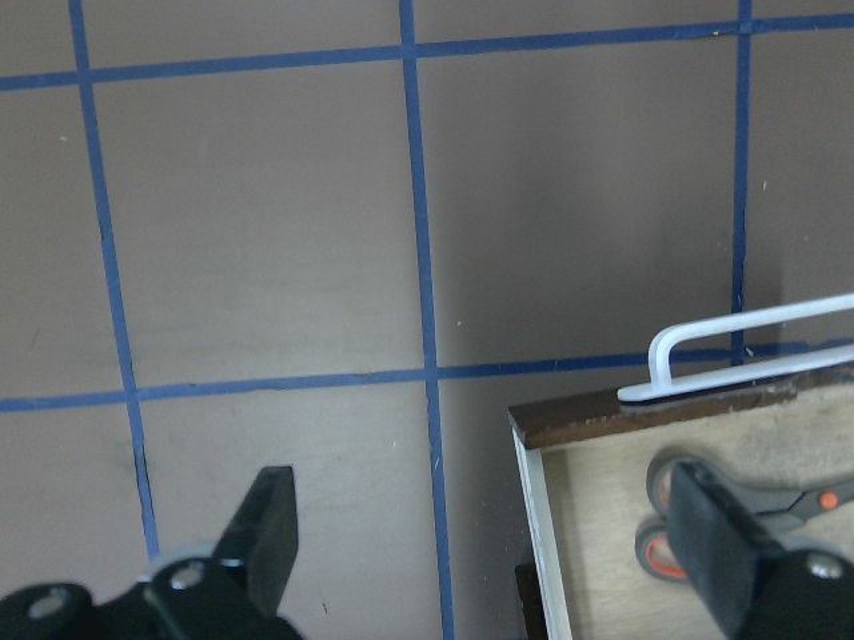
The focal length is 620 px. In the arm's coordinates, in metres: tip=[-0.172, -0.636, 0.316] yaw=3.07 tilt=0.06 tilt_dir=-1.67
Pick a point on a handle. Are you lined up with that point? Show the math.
Handle: at (662, 386)
Going straight down, the gripper lands at: (461, 307)
Offset right in the image: about 0.107 m
Offset up in the image: about -0.025 m
Image right, in the arm's axes = (cos(yaw), sin(yaw)) = (cos(3.07), sin(3.07)) = (-0.997, 0.072)
Image up, in the arm's axes = (-sin(yaw), cos(yaw)) = (-0.072, -0.997)
Move = offset right * image right + offset up * image up = 0.107 * (-0.997, 0.072) + (-0.025) * (-0.072, -0.997) = (-0.105, 0.033) m
New position = tip + move = (-0.172, -0.636) + (-0.105, 0.033) = (-0.277, -0.603) m
Length of the move = sqrt((-0.105)^2 + 0.033^2) = 0.110 m
Lined up (within 0.02 m)? 0.110 >= 0.02, so no
